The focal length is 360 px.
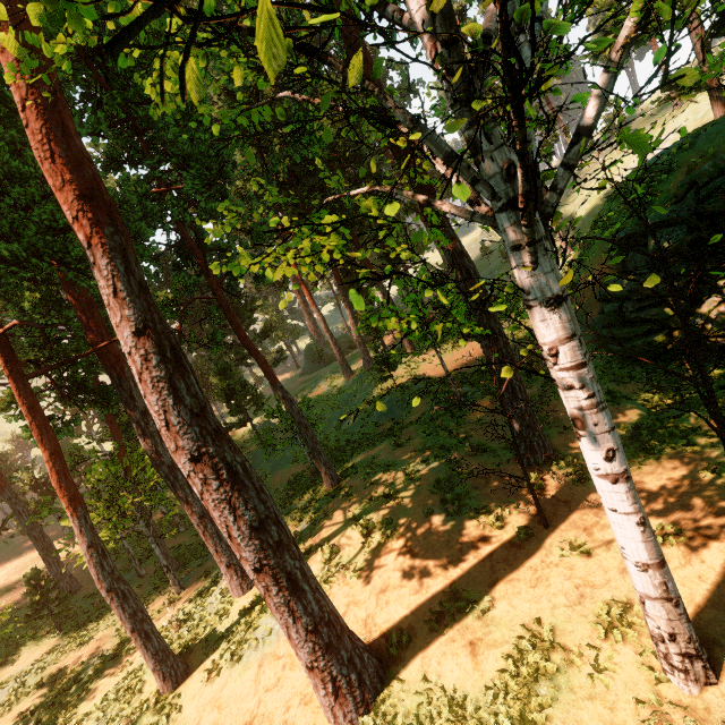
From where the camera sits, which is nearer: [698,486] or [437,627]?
[437,627]

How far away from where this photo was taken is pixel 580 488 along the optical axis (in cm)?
1084

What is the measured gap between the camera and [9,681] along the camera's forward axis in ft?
53.3

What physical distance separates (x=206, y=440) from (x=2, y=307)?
761 inches

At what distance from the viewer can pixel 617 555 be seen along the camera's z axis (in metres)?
8.45

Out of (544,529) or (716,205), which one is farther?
(716,205)

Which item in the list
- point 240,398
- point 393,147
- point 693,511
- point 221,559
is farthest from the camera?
point 240,398

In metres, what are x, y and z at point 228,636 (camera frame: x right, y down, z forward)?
(-4.31, 8.79, 11.65)

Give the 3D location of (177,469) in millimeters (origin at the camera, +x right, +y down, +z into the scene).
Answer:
(-6602, 3816, 12922)

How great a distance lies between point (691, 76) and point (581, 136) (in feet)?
5.96

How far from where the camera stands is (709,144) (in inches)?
613

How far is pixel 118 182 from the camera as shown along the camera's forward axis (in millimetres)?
14016

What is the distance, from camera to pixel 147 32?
14.1ft

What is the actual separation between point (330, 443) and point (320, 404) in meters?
7.86

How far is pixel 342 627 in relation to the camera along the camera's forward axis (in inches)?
309

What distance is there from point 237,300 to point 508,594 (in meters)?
42.1

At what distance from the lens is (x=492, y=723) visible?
6.35m

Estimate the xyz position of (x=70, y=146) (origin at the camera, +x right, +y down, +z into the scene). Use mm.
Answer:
(-5102, -3774, 6340)

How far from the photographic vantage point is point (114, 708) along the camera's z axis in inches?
451

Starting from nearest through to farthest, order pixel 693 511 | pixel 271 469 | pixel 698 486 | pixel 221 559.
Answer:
pixel 693 511 → pixel 698 486 → pixel 221 559 → pixel 271 469

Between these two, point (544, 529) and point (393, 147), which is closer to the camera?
point (544, 529)

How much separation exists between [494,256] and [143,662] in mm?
58174

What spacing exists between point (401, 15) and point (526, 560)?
11.4m
